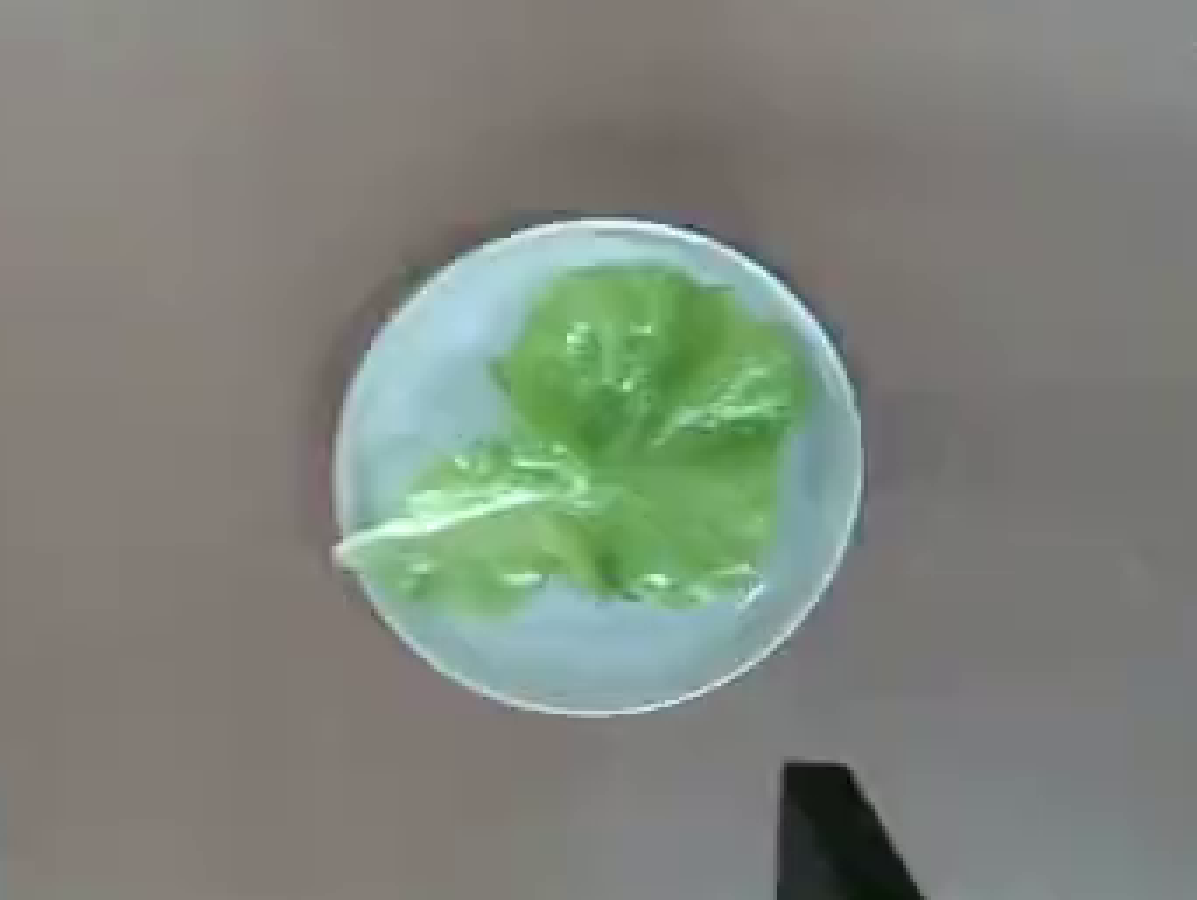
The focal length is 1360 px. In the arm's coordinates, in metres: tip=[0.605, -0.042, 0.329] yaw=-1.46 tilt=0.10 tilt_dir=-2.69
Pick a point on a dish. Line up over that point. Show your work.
Dish: pixel (596, 684)
Going straight down, the gripper lands at: (421, 286)
Gap right in the image ~ 0.063 m
Gap up in the image ~ -0.150 m
Image right, in the arm's axes = (cos(yaw), sin(yaw)) = (cos(-1.46), sin(-1.46)) = (0.111, -0.994)
Image up, in the arm's axes = (-sin(yaw), cos(yaw)) = (0.994, 0.111)
Move = gap right * image right + gap up * image up = 0.063 * (0.111, -0.994) + (-0.150) * (0.994, 0.111) = (-0.142, -0.079) m
Goal = tip + move = (0.605, -0.042) + (-0.142, -0.079) = (0.463, -0.121) m
Length of the move = sqrt((-0.142)**2 + (-0.079)**2) = 0.162 m
Lined up to begin with (within 0.02 m)? 0.162 >= 0.02, so no
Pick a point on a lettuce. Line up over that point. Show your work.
Lettuce: pixel (614, 439)
Going straight down, the gripper lands at: (421, 286)
Gap right in the image ~ 0.067 m
Gap up in the image ~ -0.056 m
Image right, in the arm's axes = (cos(yaw), sin(yaw)) = (cos(-1.46), sin(-1.46)) = (0.111, -0.994)
Image up, in the arm's axes = (-sin(yaw), cos(yaw)) = (0.994, 0.111)
Move = gap right * image right + gap up * image up = 0.067 * (0.111, -0.994) + (-0.056) * (0.994, 0.111) = (-0.048, -0.073) m
Goal = tip + move = (0.605, -0.042) + (-0.048, -0.073) = (0.557, -0.115) m
Length of the move = sqrt((-0.048)**2 + (-0.073)**2) = 0.087 m
Lined up to begin with (within 0.02 m)? 0.087 >= 0.02, so no
